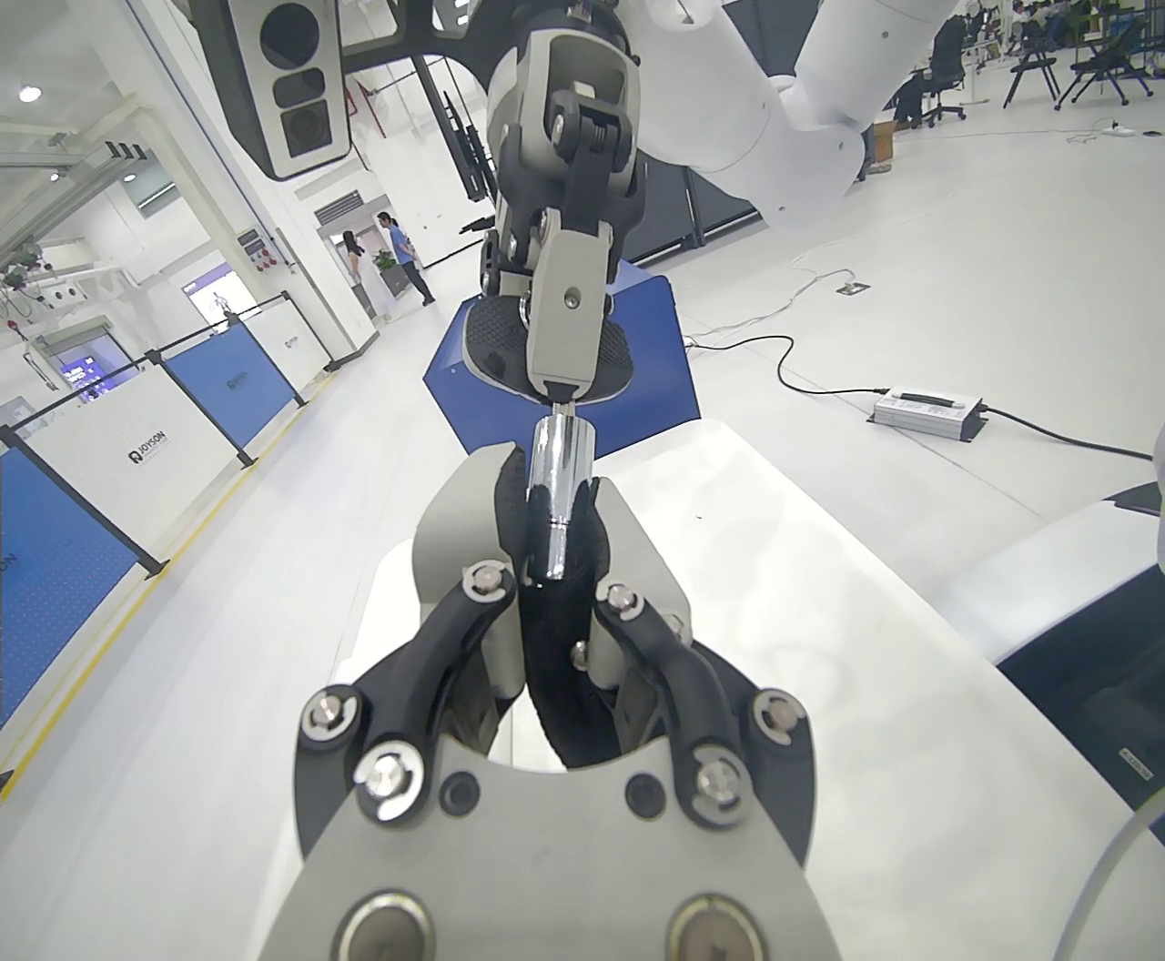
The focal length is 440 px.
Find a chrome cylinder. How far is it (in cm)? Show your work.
Pixel: (564, 439)
Edges: (544, 579), (569, 411)
Apparent span = sqrt((569 - 544)^2 + (579 - 411)^2) = 170 px
Real span: about 4.9 cm
Depth = focal length * real span / apparent span = 440 * 4.9 / 170 = 12.7 cm
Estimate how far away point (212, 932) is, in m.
0.880
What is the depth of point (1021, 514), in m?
0.973
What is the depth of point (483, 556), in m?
0.095
